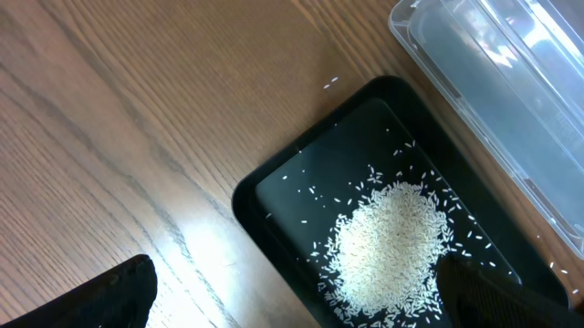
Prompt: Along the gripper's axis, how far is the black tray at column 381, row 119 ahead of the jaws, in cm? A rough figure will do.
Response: approx. 21 cm

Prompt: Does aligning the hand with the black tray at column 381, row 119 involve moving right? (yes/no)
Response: yes

